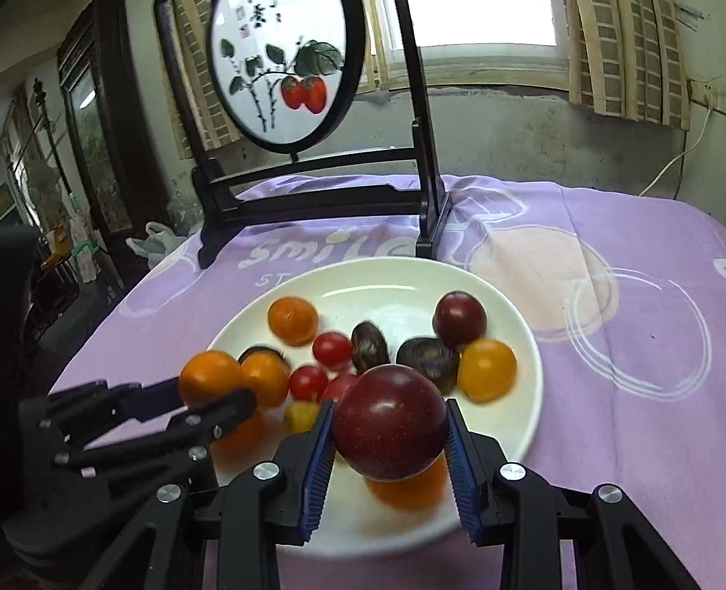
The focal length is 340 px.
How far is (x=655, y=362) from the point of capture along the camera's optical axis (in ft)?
0.579

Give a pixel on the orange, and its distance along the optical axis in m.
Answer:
(210, 376), 0.159 m

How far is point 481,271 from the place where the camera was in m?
0.312

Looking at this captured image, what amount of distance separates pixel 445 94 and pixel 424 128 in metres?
0.650

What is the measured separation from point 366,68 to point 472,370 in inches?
38.33

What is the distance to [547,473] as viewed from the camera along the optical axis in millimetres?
155

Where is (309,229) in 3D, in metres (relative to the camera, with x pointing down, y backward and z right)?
(-0.092, -0.461, -0.076)

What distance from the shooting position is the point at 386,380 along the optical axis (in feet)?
0.338

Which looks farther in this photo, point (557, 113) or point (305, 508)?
point (557, 113)

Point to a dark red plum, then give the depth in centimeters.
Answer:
(389, 429), 9.3 centimeters

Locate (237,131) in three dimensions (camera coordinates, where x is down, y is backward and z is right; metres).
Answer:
(-0.556, -0.986, -0.429)

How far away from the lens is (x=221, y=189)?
49.0cm

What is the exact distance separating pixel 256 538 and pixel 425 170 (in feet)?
1.142

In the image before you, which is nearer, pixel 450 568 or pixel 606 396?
pixel 450 568

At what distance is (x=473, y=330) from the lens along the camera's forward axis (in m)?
0.221

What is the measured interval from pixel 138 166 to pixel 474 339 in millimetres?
1590

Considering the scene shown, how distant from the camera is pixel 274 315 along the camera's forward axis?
0.274 metres

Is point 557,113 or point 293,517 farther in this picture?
point 557,113

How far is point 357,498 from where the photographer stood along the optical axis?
0.168m
